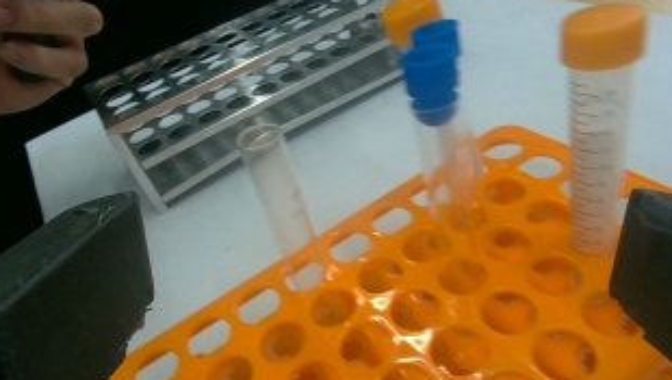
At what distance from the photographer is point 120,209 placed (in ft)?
0.27

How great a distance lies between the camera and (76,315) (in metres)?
0.07

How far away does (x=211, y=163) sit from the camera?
34.8 cm

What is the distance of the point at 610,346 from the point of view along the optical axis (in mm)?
139

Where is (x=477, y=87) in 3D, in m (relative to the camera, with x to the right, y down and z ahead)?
(0.111, -0.079, 0.368)

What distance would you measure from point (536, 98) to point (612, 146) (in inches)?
8.37

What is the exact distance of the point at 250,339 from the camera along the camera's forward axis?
6.86 inches

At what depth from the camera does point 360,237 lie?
23.4 cm

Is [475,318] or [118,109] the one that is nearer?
[475,318]

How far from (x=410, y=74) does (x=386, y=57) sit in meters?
0.28

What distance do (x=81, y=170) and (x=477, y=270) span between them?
38.2 centimetres

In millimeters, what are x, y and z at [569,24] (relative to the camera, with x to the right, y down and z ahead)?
(64, -45, 128)

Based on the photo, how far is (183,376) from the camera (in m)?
0.17

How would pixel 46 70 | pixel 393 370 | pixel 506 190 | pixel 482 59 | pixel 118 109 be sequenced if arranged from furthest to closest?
pixel 482 59
pixel 118 109
pixel 46 70
pixel 506 190
pixel 393 370

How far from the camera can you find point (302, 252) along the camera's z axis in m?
0.18

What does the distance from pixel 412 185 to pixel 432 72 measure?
0.10 m

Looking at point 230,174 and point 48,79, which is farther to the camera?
point 230,174

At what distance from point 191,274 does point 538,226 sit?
198mm

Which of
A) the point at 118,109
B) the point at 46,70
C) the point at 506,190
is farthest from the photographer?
the point at 118,109

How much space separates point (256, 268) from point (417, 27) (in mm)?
168

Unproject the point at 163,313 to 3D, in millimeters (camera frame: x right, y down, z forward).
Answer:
(-97, 70, 264)

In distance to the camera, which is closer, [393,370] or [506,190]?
[393,370]

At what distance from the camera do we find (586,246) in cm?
16.4
